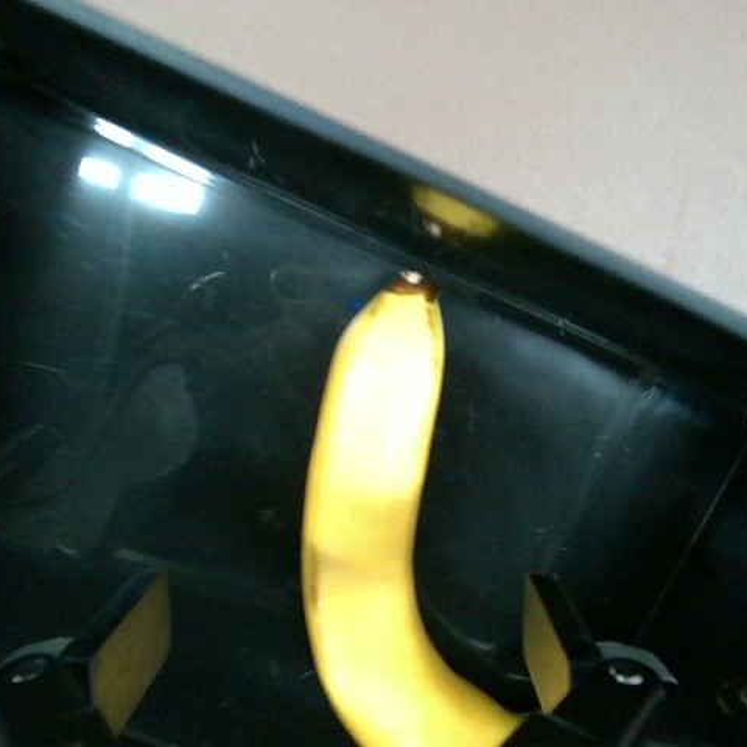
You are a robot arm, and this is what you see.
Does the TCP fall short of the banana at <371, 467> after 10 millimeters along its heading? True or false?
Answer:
true
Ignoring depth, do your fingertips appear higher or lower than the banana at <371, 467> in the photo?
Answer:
lower
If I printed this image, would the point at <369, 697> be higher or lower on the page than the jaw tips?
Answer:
lower
